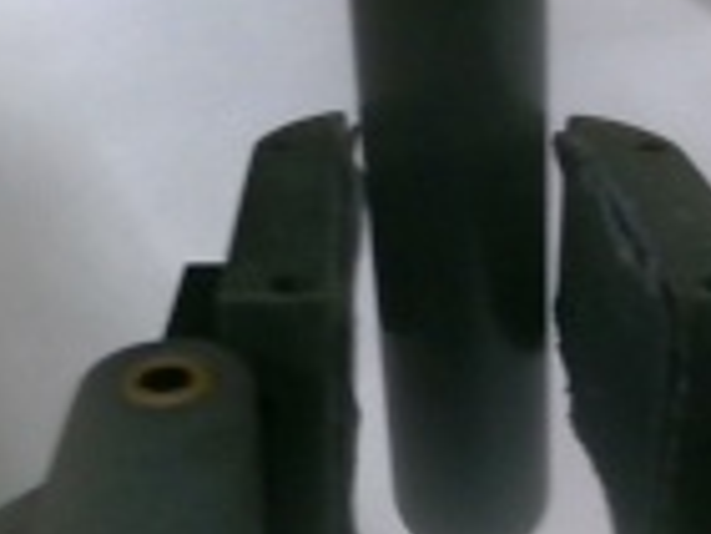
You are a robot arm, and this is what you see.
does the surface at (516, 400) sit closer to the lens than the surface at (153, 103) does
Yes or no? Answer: Yes.
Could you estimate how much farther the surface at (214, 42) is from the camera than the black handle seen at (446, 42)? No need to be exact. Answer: That's about 227 mm.
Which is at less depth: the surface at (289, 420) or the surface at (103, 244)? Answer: The surface at (289, 420) is the nearer one.
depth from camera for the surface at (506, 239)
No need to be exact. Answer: Roughly 83 mm from the viewpoint.
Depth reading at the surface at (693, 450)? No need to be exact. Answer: Roughly 72 mm from the viewpoint.
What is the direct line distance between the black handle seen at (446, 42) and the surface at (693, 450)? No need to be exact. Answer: roughly 32 mm
